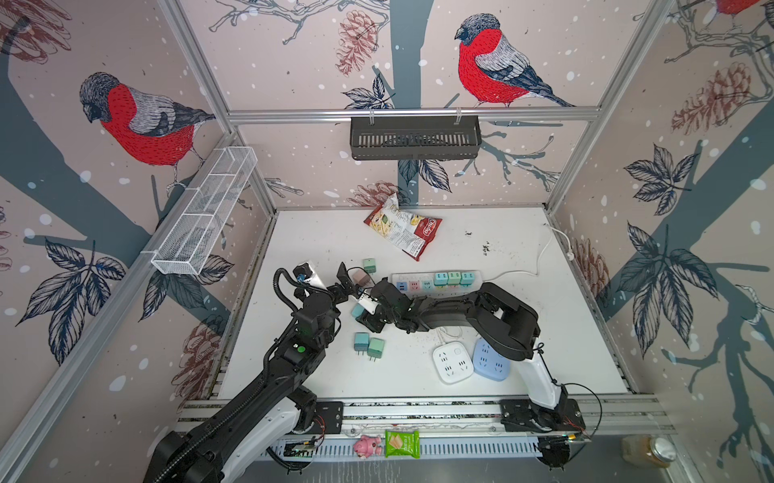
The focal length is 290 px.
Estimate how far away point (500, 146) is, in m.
1.063
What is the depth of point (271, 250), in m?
1.118
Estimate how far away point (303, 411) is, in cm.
64.5
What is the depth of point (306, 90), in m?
0.911
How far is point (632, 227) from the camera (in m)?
0.814
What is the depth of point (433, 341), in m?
0.878
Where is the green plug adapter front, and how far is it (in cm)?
(376, 346), 84.9 cm
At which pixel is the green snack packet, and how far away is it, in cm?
(396, 443), 69.8 cm
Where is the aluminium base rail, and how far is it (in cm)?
(447, 428), 73.7 cm
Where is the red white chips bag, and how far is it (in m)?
(413, 234), 1.086 m
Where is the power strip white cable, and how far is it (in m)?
(570, 255), 1.113 m
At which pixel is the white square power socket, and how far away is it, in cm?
(453, 364), 80.9 cm
